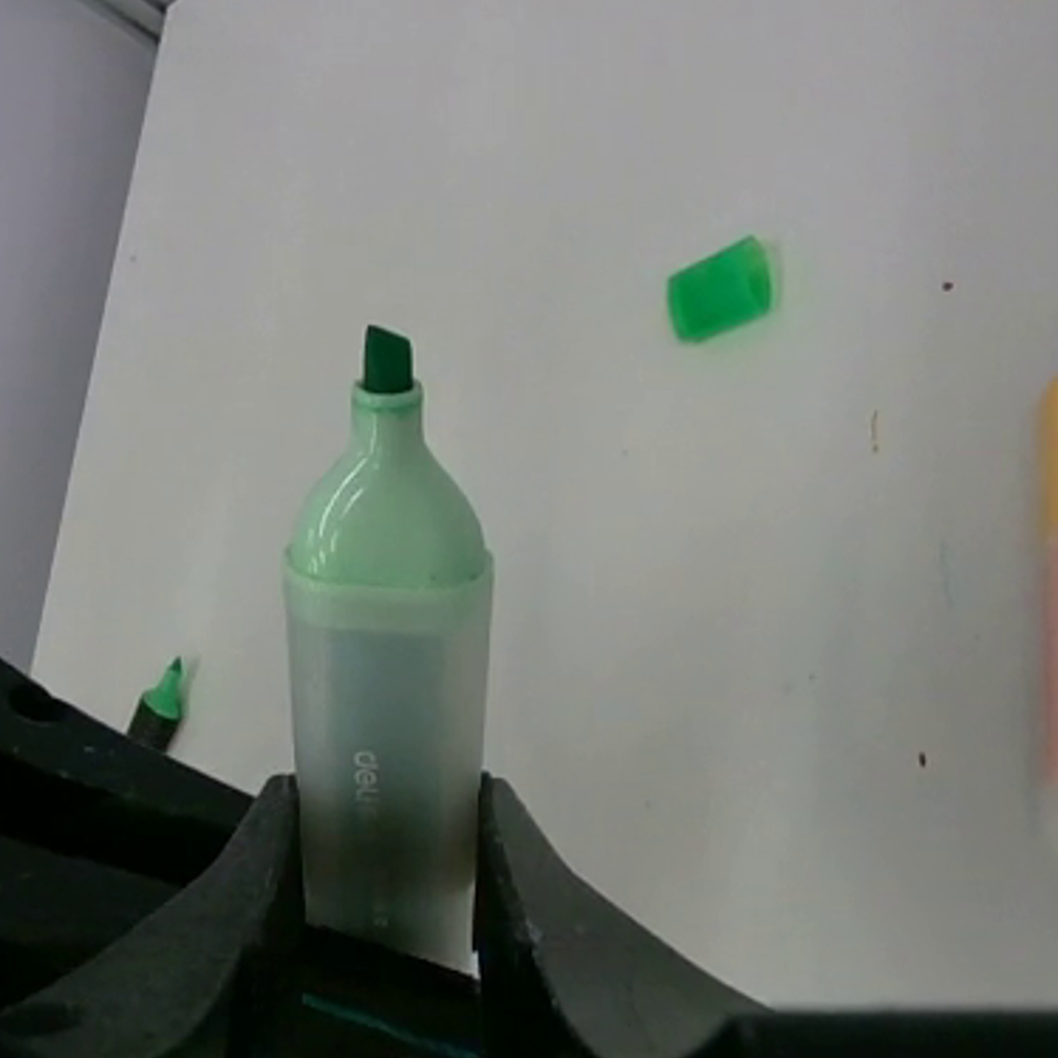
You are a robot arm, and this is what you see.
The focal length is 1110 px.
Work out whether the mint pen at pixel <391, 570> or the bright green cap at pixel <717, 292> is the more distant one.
the bright green cap
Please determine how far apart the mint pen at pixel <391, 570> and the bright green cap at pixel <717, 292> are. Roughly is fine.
28 cm
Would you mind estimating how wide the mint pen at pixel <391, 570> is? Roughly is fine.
2 cm
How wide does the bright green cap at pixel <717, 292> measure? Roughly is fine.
3 cm
